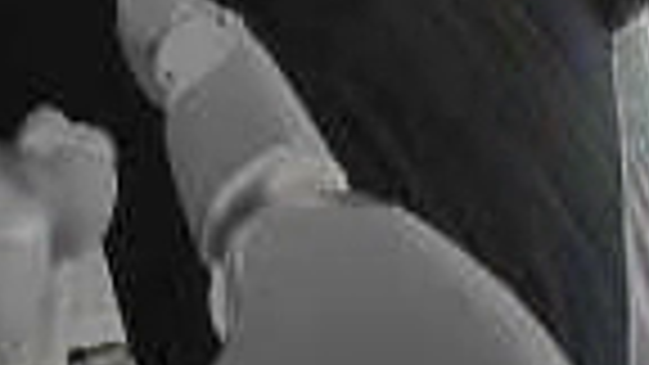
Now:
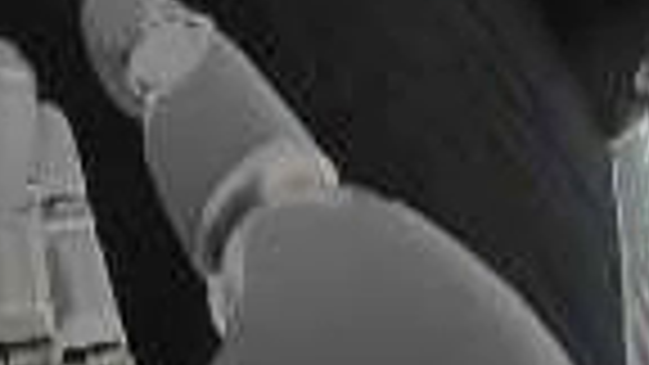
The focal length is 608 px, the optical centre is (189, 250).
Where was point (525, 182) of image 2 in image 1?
[521, 71]
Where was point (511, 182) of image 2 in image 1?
[508, 71]
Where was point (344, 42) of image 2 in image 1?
out of view
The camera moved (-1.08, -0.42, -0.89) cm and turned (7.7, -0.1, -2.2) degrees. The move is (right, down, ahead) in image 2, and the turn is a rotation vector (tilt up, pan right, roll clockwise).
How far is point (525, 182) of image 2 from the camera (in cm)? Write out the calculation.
Same point in image 1: (521, 71)
Lens distortion: too large to triangulate
Depth ≈ 179.2 cm
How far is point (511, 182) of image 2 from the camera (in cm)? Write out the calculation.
Same point in image 1: (508, 71)
Lens distortion: too large to triangulate
Depth ≈ 172.3 cm
